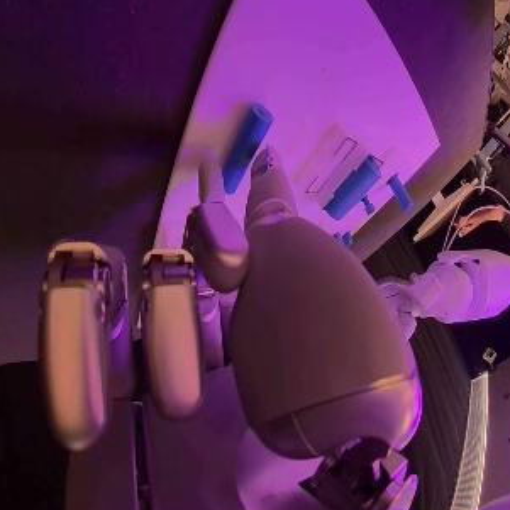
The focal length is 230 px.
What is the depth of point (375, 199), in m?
0.325
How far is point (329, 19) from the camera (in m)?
0.099
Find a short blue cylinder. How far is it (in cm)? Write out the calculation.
Pixel: (356, 187)
Opposite edges: (329, 213), (377, 165)
Apparent size = √((377 − 329)² + (213 − 165)²) = 68 px
True size ≈ 6.0 cm
Depth = focal length × true size / apparent size = 230 × 6.0 / 68 = 20.3 cm
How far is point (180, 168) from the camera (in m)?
0.133
